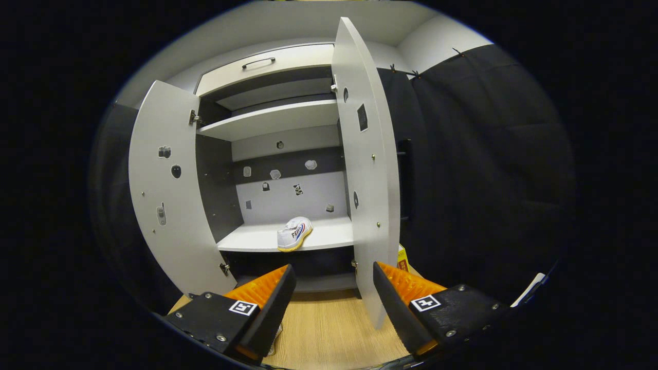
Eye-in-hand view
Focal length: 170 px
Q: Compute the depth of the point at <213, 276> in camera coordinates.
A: 37.3 centimeters
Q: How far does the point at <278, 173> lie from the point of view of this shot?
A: 70.4 centimeters
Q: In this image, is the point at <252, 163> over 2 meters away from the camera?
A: No
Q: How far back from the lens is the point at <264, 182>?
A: 70.5 centimeters
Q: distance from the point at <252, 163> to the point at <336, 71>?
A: 56.7 centimeters
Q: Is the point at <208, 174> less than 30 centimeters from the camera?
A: No
